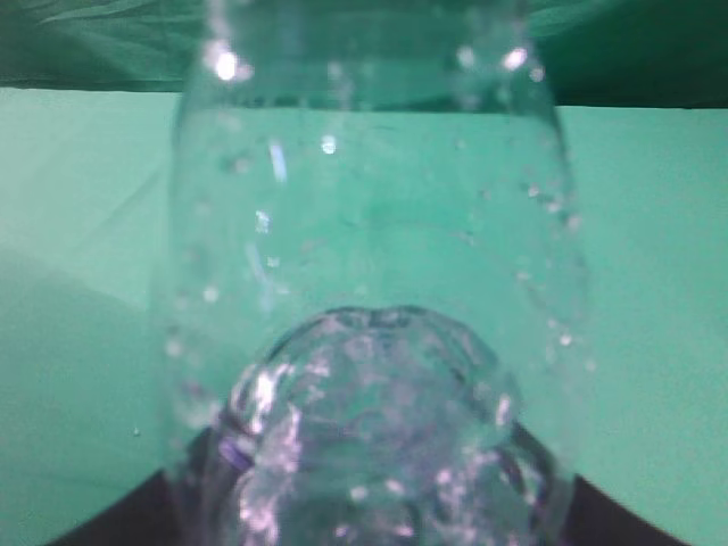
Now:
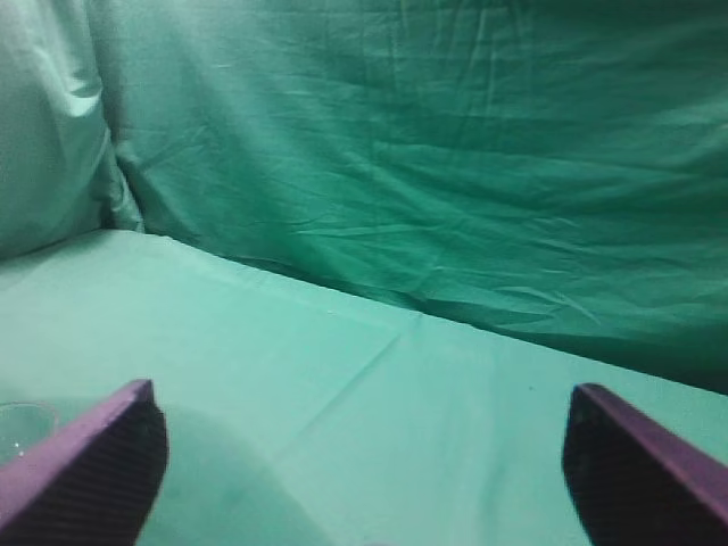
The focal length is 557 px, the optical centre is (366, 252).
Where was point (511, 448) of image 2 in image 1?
[379, 194]
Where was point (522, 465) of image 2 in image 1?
[396, 206]
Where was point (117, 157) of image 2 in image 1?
out of view
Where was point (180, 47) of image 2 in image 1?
out of view
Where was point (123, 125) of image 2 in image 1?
out of view
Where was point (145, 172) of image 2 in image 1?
out of view
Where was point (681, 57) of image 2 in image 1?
out of view
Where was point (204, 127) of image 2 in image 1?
out of view
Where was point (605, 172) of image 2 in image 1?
out of view
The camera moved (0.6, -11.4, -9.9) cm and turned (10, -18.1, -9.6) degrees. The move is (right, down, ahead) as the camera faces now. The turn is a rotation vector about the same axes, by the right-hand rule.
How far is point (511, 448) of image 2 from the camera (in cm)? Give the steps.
In image 1: (379, 194)
Lens distortion: small
Corrected for the turn = (379, 194) rotated by (-10, 18.1, 9.6) degrees = (564, 310)
Disparity in y = 310 − 448 = -138 px
Pixels from centre = 310 − 252 = 58 px
Depth = (focal length × move down − pixels from centre × move ahead) / disparity = (557 × (-11.4) − 58 × (-9.9)) / (-138) = (-6349.8 − (-574.2)) / (-138) = -5775.6 / (-138) = 41.9 cm
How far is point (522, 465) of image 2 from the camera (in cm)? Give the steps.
In image 1: (396, 206)
Lens distortion: small
Corrected for the turn = (396, 206) rotated by (-10, 18.1, 9.6) degrees = (581, 326)
Disparity in y = 326 − 465 = -139 px
Pixels from centre = 326 − 252 = 74 px
Depth = (focal length × move down − pixels from centre × move ahead) / disparity = (557 × (-11.4) − 74 × (-9.9)) / (-139) = (-6349.8 − (-732.6)) / (-139) = -5617.2 / (-139) = 40.4 cm
